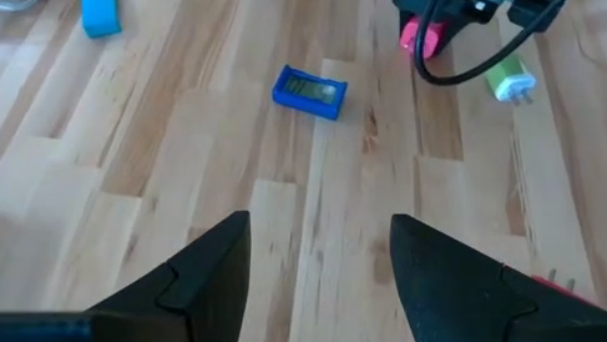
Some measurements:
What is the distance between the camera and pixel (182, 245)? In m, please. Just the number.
0.310
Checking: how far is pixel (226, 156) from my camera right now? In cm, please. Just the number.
35.0
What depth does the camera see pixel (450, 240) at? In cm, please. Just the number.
8.8
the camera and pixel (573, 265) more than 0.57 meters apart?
No.
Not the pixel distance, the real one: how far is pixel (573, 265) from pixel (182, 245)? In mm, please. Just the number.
302
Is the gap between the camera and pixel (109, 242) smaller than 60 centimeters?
Yes.
